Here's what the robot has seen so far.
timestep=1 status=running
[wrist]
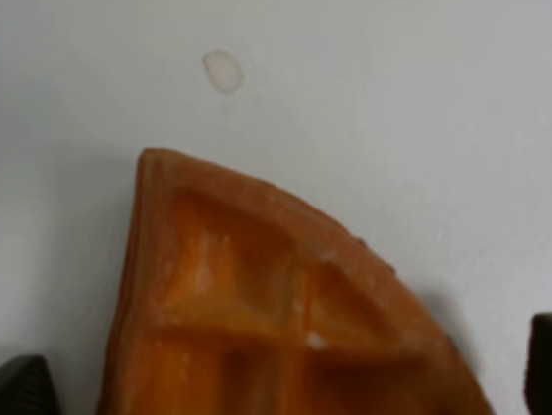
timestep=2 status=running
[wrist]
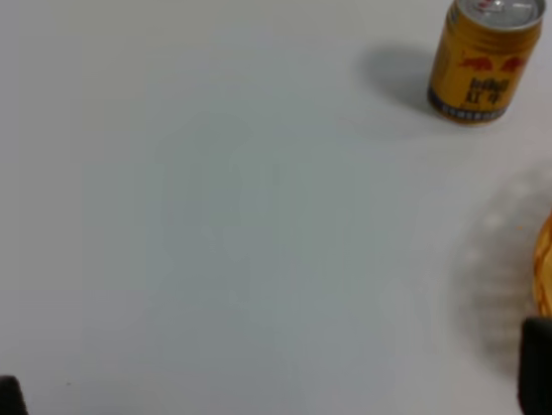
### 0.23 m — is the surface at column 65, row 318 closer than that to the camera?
no

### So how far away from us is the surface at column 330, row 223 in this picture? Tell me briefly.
Approximately 0.392 m.

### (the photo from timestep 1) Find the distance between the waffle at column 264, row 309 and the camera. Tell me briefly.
0.108 m or so.

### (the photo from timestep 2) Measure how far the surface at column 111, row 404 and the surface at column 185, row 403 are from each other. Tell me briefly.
roughly 0.040 m

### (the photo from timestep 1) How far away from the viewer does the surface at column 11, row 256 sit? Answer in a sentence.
The camera is 0.127 m from the surface at column 11, row 256.

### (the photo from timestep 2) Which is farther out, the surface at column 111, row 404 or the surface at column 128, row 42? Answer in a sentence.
The surface at column 128, row 42 is deeper.

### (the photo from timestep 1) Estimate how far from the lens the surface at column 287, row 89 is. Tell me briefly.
Roughly 0.138 m.

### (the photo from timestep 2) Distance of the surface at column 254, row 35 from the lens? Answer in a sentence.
The depth is 0.511 m.

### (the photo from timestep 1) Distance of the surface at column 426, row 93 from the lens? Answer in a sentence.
Its depth is about 0.141 m.

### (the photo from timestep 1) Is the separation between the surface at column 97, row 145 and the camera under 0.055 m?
no

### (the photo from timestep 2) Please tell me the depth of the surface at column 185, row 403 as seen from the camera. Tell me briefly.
0.323 m or so.

